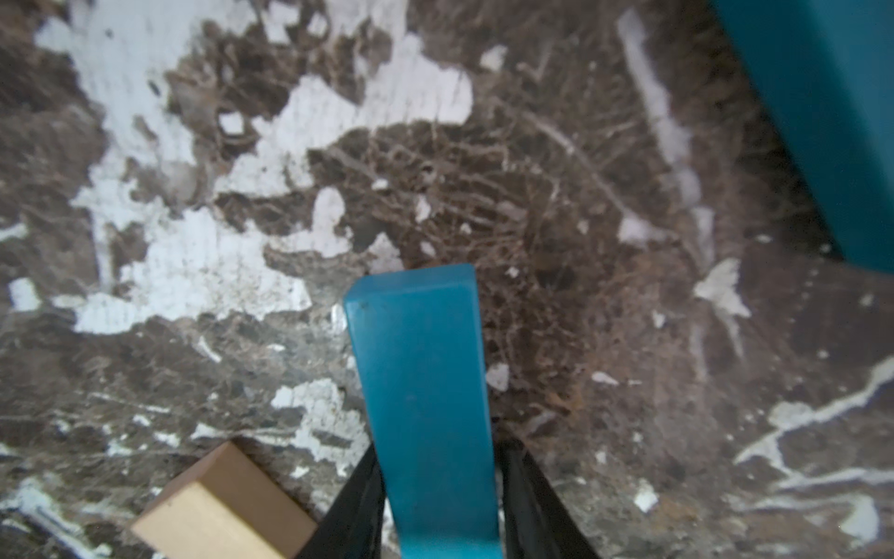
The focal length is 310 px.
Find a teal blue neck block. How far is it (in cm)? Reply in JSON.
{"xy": [414, 319], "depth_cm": 6.9}
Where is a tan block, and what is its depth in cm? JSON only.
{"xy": [221, 513], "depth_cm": 8.7}
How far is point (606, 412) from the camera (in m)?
0.091
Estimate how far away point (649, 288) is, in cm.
8.0
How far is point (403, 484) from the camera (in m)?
0.082
